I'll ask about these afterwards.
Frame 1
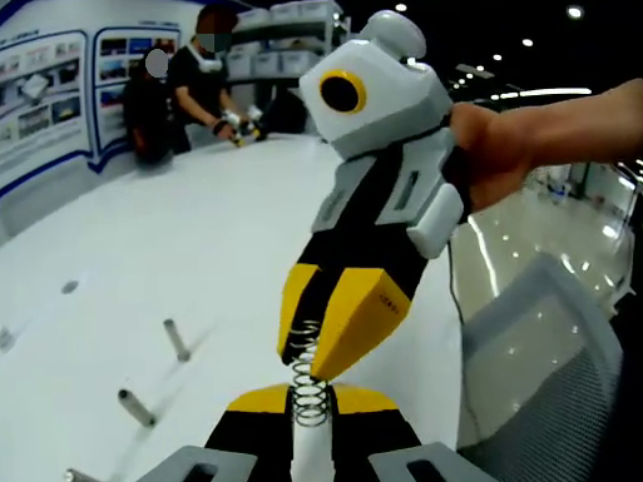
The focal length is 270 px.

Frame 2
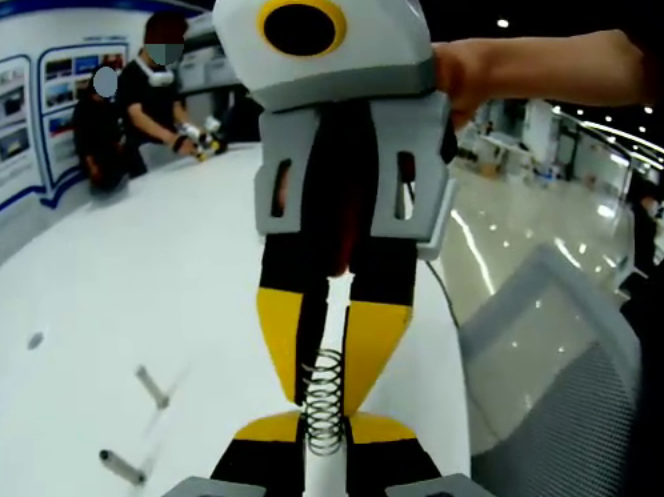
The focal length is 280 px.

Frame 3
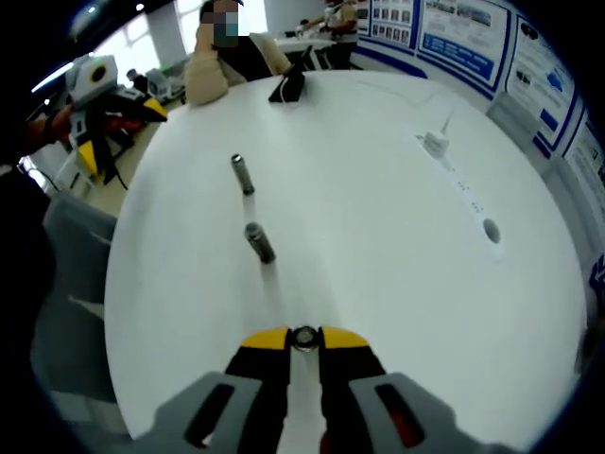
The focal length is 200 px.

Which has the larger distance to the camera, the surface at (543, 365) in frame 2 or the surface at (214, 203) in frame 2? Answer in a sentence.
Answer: Comparing the surface at (543, 365) in frame 2 with the surface at (214, 203) in frame 2, the object at greater depth is the surface at (214, 203) in frame 2.
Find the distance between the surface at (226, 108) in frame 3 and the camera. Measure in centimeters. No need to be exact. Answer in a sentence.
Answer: The surface at (226, 108) in frame 3 appears at a camera distance of 40 cm.
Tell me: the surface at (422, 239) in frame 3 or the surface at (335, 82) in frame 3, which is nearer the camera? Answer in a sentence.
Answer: Of the surface at (422, 239) in frame 3 and the surface at (335, 82) in frame 3, the camera is closer to the surface at (422, 239) in frame 3.
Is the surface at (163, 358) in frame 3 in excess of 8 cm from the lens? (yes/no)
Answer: yes
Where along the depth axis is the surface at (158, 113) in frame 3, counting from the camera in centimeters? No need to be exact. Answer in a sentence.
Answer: The range from the camera to the surface at (158, 113) in frame 3 is 16 cm.
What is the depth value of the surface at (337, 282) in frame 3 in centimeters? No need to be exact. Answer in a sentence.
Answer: In camera coordinates, the surface at (337, 282) in frame 3 has a depth of 18 cm.
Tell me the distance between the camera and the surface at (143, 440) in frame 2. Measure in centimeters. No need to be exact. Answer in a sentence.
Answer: The z-distance from the camera to the surface at (143, 440) in frame 2 is 17 cm.
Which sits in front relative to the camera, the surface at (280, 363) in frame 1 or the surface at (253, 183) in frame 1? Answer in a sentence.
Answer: Of the surface at (280, 363) in frame 1 and the surface at (253, 183) in frame 1, the camera is closer to the surface at (280, 363) in frame 1.
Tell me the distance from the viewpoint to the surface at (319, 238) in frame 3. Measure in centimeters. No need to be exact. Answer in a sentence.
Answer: The distance between the lens and the surface at (319, 238) in frame 3 is 21 cm.
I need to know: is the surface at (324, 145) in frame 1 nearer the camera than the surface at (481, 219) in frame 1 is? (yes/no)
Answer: yes
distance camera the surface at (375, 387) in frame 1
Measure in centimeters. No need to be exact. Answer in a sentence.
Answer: The surface at (375, 387) in frame 1 has a depth from the camera of 24 cm.
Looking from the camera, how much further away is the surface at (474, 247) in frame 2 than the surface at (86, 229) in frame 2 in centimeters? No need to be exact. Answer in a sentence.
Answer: The surface at (474, 247) in frame 2 is more remote from the camera than the surface at (86, 229) in frame 2 by 182 cm.
